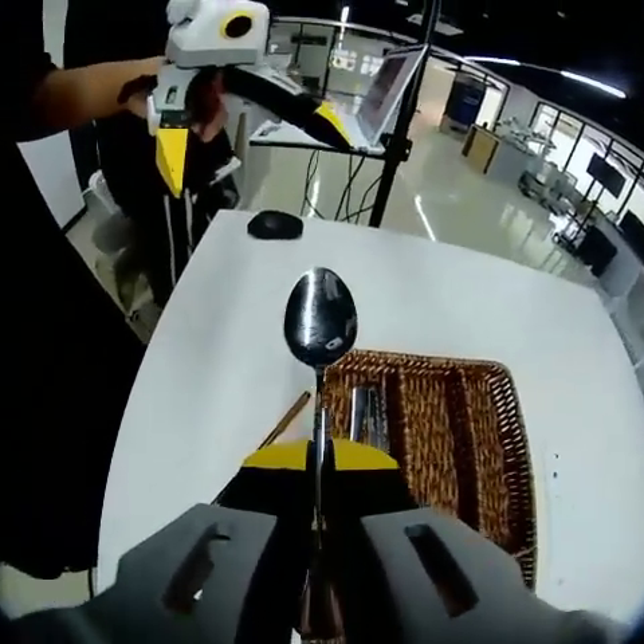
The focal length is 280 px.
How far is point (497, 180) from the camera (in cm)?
388.3
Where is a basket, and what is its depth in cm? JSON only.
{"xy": [454, 415], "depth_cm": 30.3}
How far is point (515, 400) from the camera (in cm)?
28.4
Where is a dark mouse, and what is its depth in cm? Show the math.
Position in the image: (271, 224)
Endpoints: (248, 224), (302, 224)
Span in the image = 302 - 248 = 54 px
Physical span ~ 9.8 cm
Depth = focal length * physical span / span in the image = 280 * 9.8 / 54 = 50.8 cm
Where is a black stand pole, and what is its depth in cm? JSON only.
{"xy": [397, 148], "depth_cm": 60.7}
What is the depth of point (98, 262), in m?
0.626
